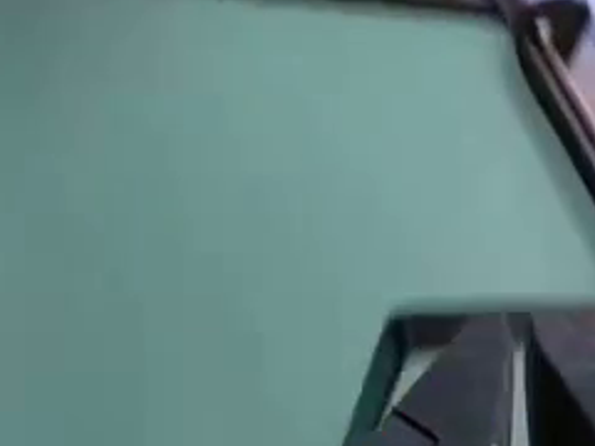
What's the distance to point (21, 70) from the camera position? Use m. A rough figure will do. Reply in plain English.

Somewhere near 0.46 m.

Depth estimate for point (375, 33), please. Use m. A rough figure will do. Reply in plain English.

About 0.55 m.

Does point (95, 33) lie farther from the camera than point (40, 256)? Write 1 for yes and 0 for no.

1

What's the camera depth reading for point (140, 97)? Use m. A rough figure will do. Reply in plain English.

Close to 0.46 m.

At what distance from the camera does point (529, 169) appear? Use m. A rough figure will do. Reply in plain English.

Depth: 0.47 m.

